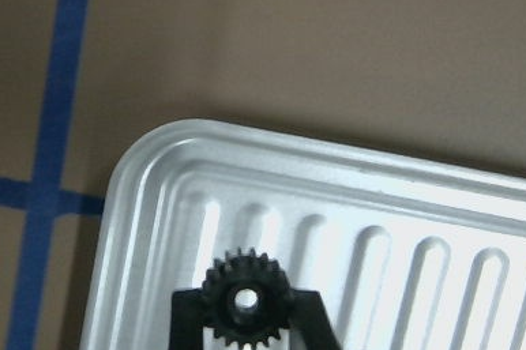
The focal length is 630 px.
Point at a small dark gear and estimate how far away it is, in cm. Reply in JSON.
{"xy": [245, 288], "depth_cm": 14.7}
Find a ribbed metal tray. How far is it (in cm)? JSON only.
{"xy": [461, 274], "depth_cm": 20.7}
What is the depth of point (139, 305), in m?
0.21
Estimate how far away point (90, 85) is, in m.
0.20
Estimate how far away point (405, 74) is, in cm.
20.2
